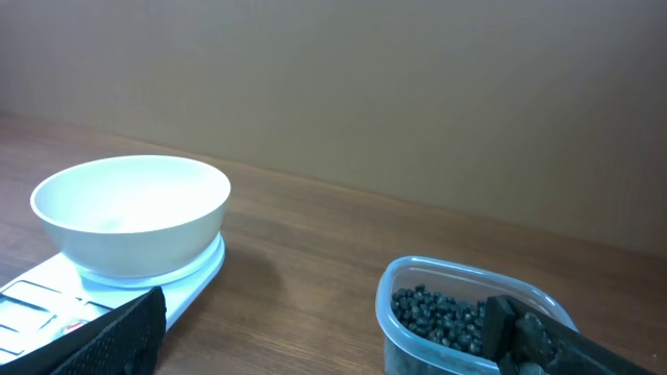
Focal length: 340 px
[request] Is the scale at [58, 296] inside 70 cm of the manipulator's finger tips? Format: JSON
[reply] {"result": true}
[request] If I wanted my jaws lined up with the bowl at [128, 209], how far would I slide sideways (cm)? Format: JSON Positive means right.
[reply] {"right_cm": -23.3}
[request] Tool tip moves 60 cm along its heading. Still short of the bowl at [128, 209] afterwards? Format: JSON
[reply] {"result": false}
